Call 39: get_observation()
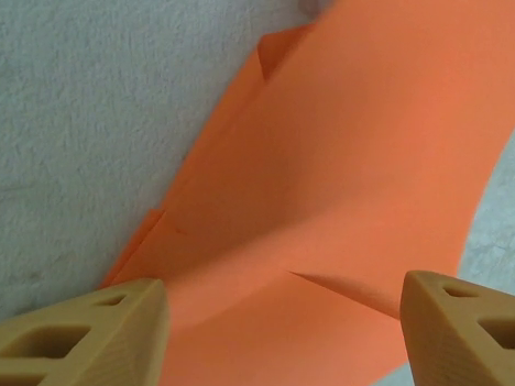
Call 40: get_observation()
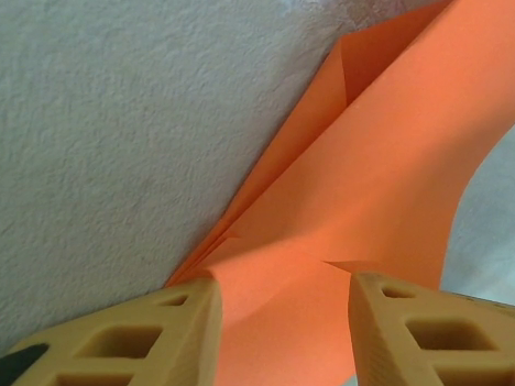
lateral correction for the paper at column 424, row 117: right: 40 mm
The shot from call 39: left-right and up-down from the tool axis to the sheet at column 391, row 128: right: 31 mm, up: 21 mm
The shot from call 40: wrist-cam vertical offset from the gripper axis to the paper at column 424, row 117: up: 24 mm
